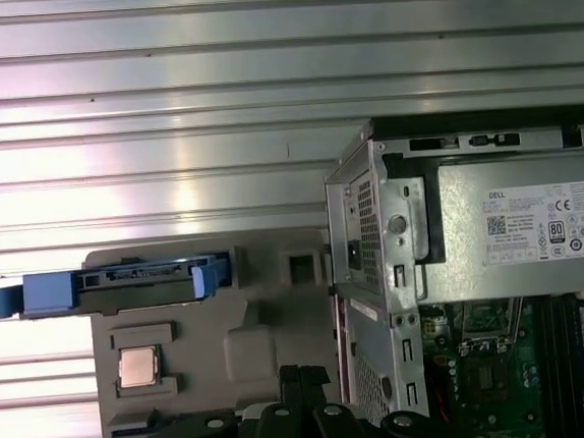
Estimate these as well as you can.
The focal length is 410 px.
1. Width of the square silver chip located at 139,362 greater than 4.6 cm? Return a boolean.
false
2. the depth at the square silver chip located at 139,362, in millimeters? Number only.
356
